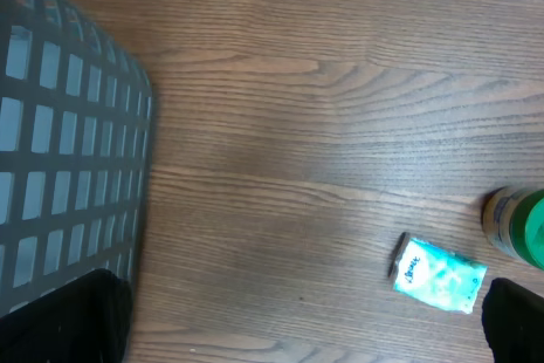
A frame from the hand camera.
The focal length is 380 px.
if the fingers only open to 2 cm, is the teal packet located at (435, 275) too wide for them? Answer yes or no.
=> yes
Without touching the camera, which way should the teal packet be moved sideways so that it's centred horizontally in the frame?
=> left
